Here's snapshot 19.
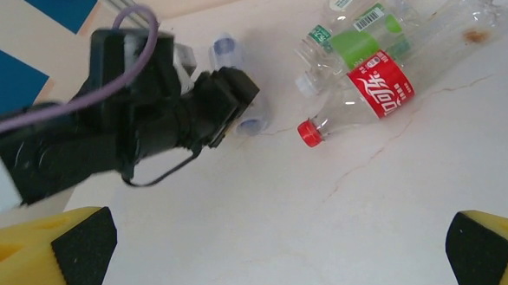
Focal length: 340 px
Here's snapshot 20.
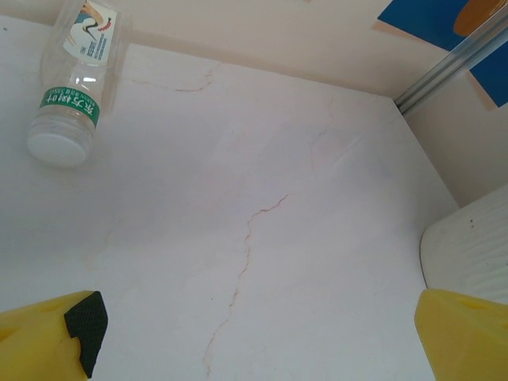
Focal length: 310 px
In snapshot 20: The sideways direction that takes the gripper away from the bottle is right.
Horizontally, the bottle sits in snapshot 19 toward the right.
